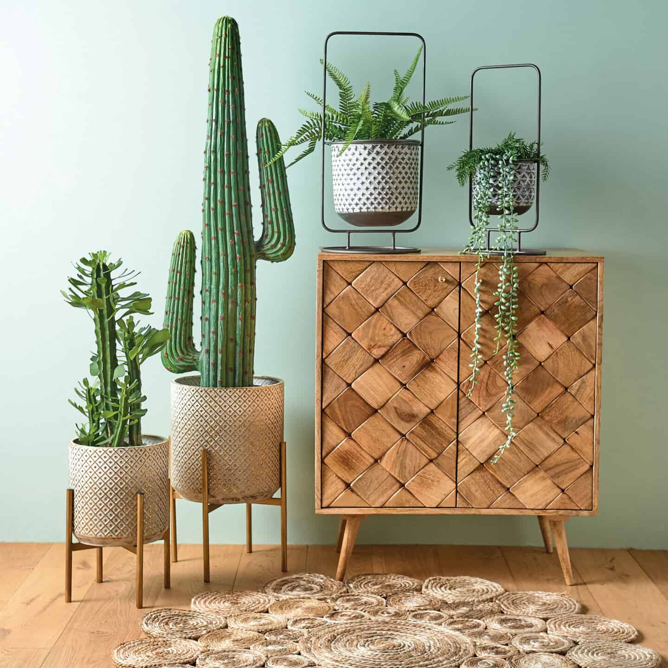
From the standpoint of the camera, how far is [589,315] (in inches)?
81.9

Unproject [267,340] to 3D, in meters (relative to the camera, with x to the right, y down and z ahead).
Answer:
(-0.20, 0.02, 2.51)

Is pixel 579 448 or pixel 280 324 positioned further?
pixel 280 324

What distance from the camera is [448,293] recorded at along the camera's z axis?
2078 mm

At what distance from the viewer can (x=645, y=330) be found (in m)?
2.48

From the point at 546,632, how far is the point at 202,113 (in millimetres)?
1672

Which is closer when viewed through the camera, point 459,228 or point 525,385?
point 525,385

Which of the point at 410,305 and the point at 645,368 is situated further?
the point at 645,368

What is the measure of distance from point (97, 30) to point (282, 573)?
1630mm

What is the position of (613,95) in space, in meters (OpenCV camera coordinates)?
(0.81, -0.69, 2.42)

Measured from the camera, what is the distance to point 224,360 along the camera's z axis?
2213 millimetres

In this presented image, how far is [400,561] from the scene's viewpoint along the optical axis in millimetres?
2395

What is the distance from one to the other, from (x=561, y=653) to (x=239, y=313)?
1.12 m

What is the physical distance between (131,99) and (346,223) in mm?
723

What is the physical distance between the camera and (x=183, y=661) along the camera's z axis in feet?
5.79

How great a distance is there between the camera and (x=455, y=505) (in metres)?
2.14

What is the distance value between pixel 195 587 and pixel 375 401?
0.69 meters

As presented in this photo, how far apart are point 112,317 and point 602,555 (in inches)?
61.4

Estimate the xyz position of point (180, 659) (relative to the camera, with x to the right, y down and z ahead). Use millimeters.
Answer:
(-324, 690, 1770)

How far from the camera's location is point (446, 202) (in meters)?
2.47

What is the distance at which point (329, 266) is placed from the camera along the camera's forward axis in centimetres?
207
